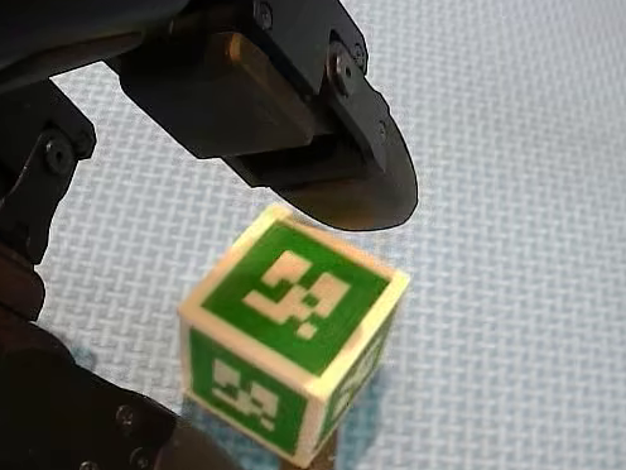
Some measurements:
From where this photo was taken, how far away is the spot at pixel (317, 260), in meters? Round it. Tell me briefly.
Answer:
Maybe 0.18 metres.
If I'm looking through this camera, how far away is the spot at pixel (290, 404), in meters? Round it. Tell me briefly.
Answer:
Roughly 0.17 metres.
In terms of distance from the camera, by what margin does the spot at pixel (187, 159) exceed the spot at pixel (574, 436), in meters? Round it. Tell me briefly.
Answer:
0.05 metres.
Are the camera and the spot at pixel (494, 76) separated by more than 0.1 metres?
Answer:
Yes.
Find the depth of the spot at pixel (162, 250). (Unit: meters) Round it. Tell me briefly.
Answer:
Roughly 0.23 metres.
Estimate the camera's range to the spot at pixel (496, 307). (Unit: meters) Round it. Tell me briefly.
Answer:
About 0.22 metres.
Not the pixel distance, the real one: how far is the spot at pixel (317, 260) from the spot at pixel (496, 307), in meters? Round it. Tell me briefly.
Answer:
About 0.07 metres, straight-line.
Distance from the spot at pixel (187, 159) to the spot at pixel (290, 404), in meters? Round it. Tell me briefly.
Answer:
0.10 metres
